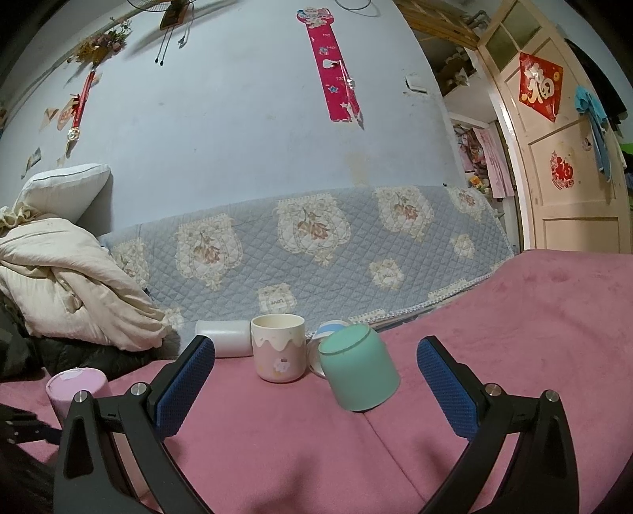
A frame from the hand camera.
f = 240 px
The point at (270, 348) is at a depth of 326 mm.
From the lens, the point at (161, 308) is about 551 mm away.
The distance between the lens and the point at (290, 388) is 321 mm.
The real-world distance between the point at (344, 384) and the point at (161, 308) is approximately 532 mm.
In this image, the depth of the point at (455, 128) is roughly 2245 mm.
